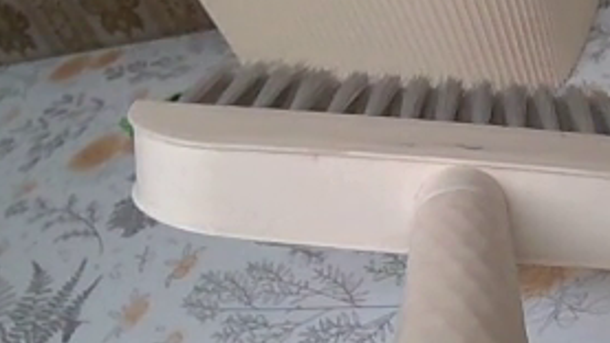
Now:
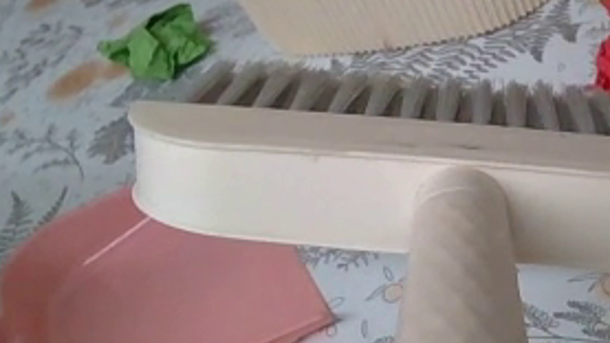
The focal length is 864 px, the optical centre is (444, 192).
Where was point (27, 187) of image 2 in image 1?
[47, 257]
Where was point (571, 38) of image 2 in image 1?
hidden
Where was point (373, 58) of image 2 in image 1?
hidden
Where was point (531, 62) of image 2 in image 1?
hidden
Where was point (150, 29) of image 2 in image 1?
hidden
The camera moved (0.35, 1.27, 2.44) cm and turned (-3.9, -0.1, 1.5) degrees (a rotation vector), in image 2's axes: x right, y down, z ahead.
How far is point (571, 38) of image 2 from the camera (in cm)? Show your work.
In image 1: hidden, so can't triangulate
Estimated depth ≈ 42.0 cm
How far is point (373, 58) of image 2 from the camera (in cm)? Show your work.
In image 1: hidden, so can't triangulate
Estimated depth ≈ 47.1 cm
